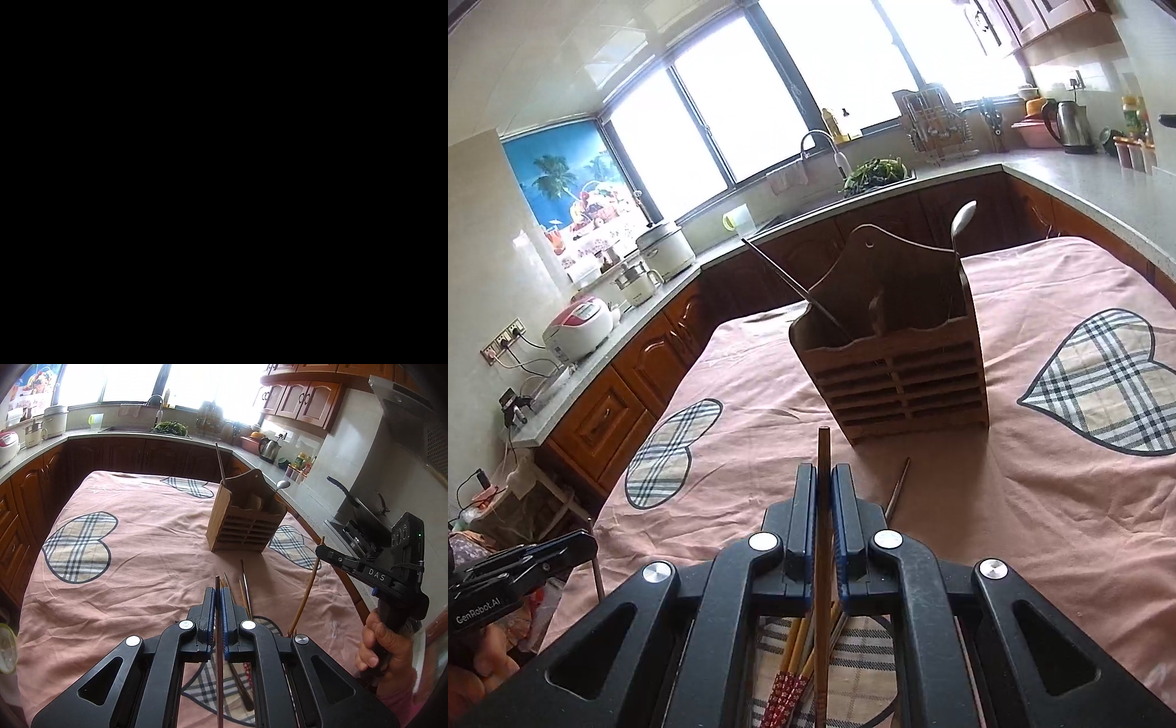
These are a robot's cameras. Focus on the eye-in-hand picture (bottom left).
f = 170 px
- ok so the stone counter located at (117, 435) and the wooden utensil holder located at (246, 529), which one is further away from the camera in this shot
- The stone counter.
- What's the camera depth reading for the kettle located at (270, 448)? (Unit: cm) Roughly is fine.
- Roughly 135 cm.
- how far is the wooden utensil holder located at (246, 529) from the stone counter located at (117, 435) in real life
(Unit: cm) Roughly is fine.
- Roughly 128 cm.
- Please tell me the depth of the pan located at (361, 510) as seen from the camera. (Unit: cm) Roughly is fine.
- Roughly 55 cm.
- If you measured from the camera, would the spot at (249, 651) or the spot at (310, 444) be closer?
- The spot at (249, 651).
- What is the depth value of the pink tablecloth located at (145, 565)? (Unit: cm) Roughly is fine.
- Roughly 29 cm.
- Which sits closer to the camera, the spot at (160, 627) or the spot at (283, 470), in this frame?
- The spot at (160, 627).
